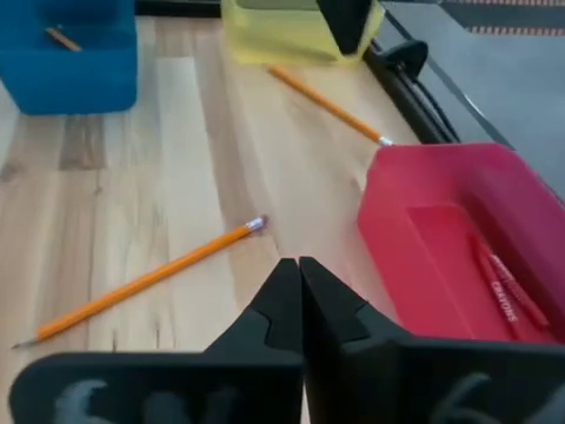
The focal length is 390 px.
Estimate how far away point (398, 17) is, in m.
2.64
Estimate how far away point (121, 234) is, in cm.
28.8
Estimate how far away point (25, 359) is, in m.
0.22
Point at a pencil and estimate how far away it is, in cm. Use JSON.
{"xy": [115, 296], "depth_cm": 25.2}
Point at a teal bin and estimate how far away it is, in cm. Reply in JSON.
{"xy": [60, 80], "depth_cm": 33.4}
